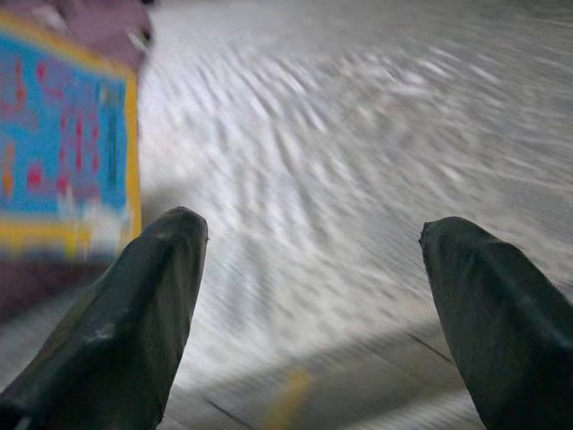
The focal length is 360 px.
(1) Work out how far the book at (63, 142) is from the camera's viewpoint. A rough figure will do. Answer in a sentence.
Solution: From the lens, the book at (63, 142) is about 25 centimetres away.
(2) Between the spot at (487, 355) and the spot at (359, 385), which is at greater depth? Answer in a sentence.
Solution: Of the spot at (487, 355) and the spot at (359, 385), the one farther from the camera is the spot at (359, 385).
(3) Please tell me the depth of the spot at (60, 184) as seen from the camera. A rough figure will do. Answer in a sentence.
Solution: Along the camera's viewing axis, the spot at (60, 184) is 23 centimetres out.
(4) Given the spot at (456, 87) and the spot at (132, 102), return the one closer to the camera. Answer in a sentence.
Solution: Between the spot at (456, 87) and the spot at (132, 102), the one more in the foreground is the spot at (132, 102).
